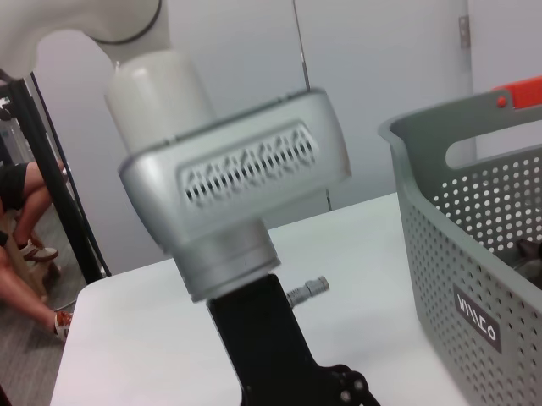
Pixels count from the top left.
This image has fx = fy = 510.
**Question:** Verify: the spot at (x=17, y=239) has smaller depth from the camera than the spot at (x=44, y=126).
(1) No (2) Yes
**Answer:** 1

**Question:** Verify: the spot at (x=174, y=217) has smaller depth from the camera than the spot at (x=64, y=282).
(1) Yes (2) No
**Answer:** 1

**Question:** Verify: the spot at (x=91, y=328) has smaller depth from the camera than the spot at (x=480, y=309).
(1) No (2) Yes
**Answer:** 1

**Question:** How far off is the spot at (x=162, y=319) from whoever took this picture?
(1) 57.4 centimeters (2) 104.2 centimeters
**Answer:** 1

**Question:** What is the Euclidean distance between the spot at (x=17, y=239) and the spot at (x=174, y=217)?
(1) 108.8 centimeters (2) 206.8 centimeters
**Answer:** 2

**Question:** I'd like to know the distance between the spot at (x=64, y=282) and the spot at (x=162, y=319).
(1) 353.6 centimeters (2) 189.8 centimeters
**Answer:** 2

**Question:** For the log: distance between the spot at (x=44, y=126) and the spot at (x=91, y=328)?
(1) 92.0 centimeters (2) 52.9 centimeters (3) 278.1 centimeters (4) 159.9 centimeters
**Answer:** 2

